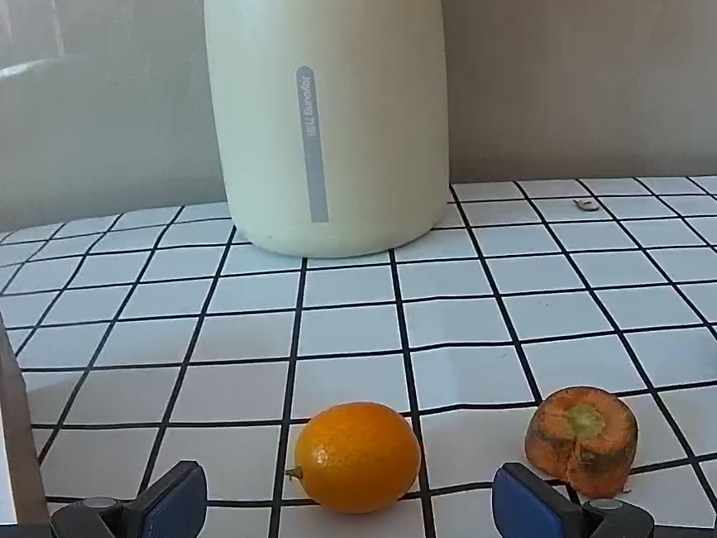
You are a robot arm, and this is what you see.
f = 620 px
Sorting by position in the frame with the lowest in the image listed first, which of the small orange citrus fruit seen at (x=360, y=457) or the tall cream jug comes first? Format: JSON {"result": "the small orange citrus fruit"}
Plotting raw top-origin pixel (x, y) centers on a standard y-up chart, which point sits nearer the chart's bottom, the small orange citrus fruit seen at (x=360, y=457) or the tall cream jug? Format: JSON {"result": "the tall cream jug"}
